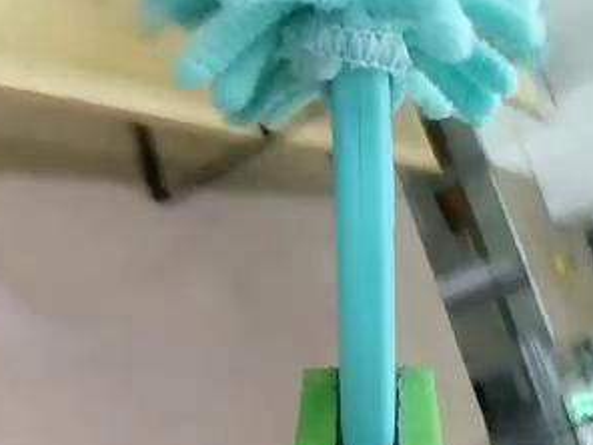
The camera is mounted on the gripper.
how far apart the spot at pixel (563,397) and the spot at pixel (233,19)
[centimetres] Number only.
210.8
How far away does the spot at pixel (233,19) sit from the point where this was shot (centimetres)? Number only.
10.9
Please estimate how far the spot at pixel (155,107) lies from the spot at pixel (581,285). [centimetres] Number only.
206.9
Distance of the spot at pixel (33,327) from the lens (centimetres)? Number only.
60.9
need distance the spot at pixel (107,367) to the spot at pixel (33,327)
[centimetres] Number only.
8.4
How far does the spot at pixel (581,285) lie from the point of view of this shot (centimetres)? Number only.
233.4
i need the depth for the spot at pixel (563,397)
[centimetres] Number only.
198.7
Say the depth of the spot at pixel (67,335). [centimetres] Number only.
63.3
